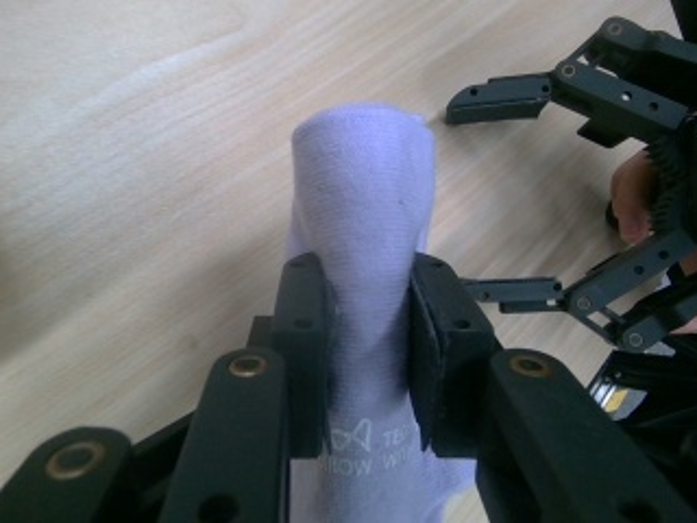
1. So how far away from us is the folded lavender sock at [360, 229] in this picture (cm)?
Measured from the camera, the folded lavender sock at [360, 229] is 8.9 cm away.
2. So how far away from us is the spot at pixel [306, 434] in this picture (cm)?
Measured from the camera, the spot at pixel [306, 434] is 7.7 cm away.
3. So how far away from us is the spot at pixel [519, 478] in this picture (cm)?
Measured from the camera, the spot at pixel [519, 478] is 6.6 cm away.
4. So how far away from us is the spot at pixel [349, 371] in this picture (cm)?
Measured from the camera, the spot at pixel [349, 371] is 9.0 cm away.
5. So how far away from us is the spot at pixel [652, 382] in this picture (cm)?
Measured from the camera, the spot at pixel [652, 382] is 142.9 cm away.
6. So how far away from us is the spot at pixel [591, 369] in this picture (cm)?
Measured from the camera, the spot at pixel [591, 369] is 26.7 cm away.
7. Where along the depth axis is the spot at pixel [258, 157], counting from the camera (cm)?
The range from the camera to the spot at pixel [258, 157] is 16.5 cm.
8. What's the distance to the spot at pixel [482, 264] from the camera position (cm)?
From the lens, the spot at pixel [482, 264] is about 22.4 cm away.
